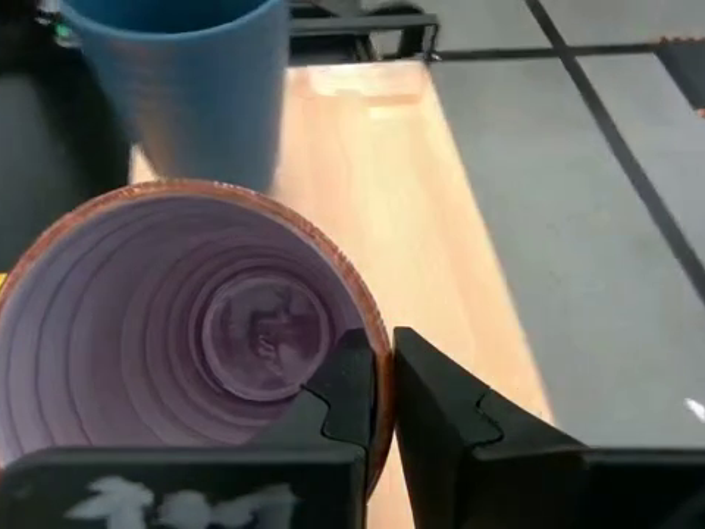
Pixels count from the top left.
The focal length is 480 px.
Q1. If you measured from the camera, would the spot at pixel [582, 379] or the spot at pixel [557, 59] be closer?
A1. The spot at pixel [582, 379]

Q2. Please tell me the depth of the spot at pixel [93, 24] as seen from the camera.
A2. 14.3 cm

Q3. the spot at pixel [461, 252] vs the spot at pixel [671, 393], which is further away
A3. The spot at pixel [671, 393]

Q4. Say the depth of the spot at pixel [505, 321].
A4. 24.7 cm

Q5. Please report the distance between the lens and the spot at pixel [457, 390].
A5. 7.5 cm

